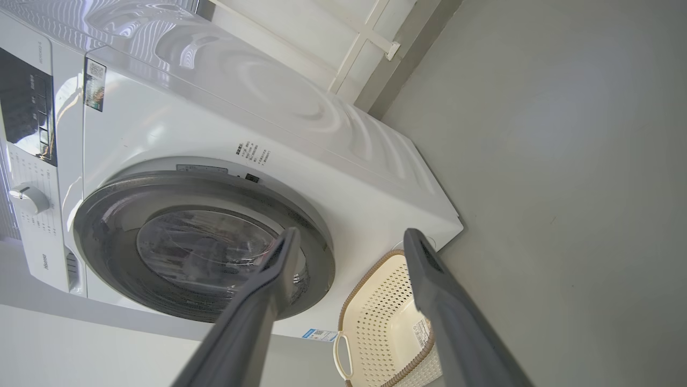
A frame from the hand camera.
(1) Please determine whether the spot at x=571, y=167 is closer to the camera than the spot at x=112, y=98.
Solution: Nope
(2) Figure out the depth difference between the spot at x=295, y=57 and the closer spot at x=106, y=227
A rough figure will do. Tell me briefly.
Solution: Roughly 76 centimeters.
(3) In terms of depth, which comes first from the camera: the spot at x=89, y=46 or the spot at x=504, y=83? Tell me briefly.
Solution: The nearer one is the spot at x=89, y=46.
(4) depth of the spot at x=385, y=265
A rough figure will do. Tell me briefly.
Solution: Maybe 61 centimeters.
